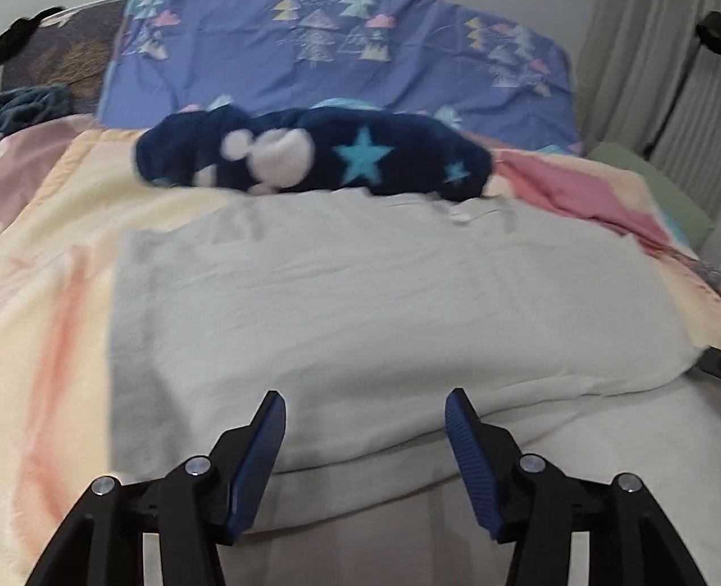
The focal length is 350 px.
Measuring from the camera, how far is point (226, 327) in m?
0.169

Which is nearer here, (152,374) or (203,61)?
(152,374)

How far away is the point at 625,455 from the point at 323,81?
963 millimetres

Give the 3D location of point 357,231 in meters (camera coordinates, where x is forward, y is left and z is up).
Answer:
(0.257, 0.003, 0.046)

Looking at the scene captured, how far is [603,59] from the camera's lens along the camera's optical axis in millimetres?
1017

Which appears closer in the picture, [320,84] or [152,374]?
[152,374]

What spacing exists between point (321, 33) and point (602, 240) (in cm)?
87.4

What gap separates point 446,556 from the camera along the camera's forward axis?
0.107 meters

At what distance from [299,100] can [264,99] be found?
0.090 m

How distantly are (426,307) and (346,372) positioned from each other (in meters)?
0.071

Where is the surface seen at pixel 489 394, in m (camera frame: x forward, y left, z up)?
(0.162, -0.066, -0.051)

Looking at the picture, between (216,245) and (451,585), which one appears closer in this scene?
(451,585)

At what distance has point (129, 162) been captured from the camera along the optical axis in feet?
1.200

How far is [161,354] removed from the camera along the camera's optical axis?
144mm

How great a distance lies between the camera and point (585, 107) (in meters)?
1.088

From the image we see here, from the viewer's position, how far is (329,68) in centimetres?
79.1

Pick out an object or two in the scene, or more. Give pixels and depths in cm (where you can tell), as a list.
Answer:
- light grey garment (372, 303): 20.3 cm
- blue patterned pillow (344, 54): 78.7 cm
- curtain (656, 54)

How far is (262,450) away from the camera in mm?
90
